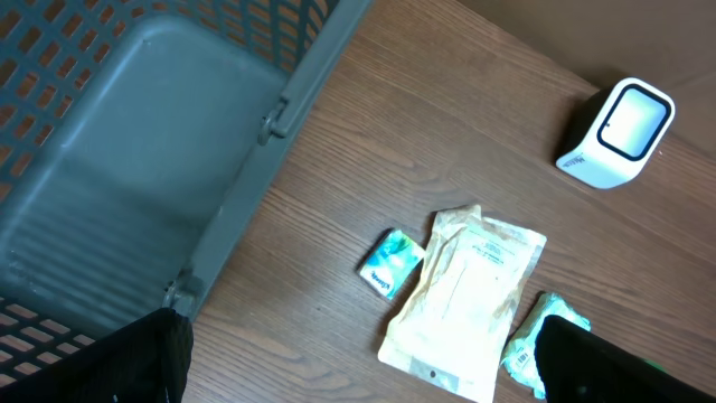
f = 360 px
camera to point (693, 316) distance pls
No need to be exact.
52 cm

Need to know the nearer one: point (612, 156) or point (107, 27).
point (107, 27)

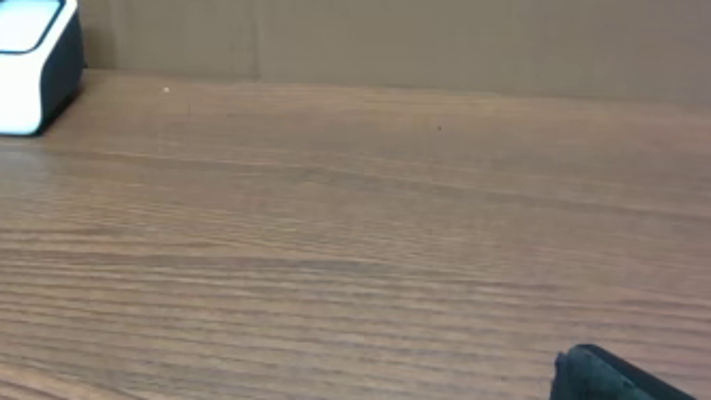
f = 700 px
camera to point (191, 398) distance pls
No need to be exact.
32 cm

Need to know the nearer one: point (362, 249) or point (140, 371).
point (140, 371)

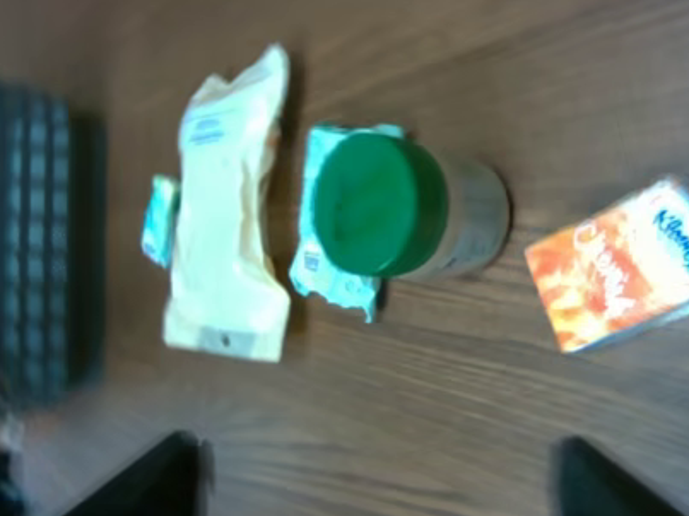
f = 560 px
camera to point (50, 48) distance pls
No need to be exact.
81 cm

Need to know the nearer one: point (156, 316) or point (101, 388).
point (156, 316)

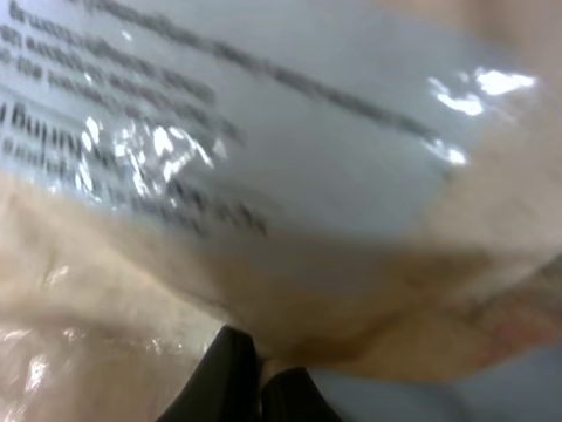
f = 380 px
camera to point (532, 390) distance pls
No need to be exact.
11 cm

Need to know the nearer one: point (201, 381) or point (561, 373).
point (201, 381)

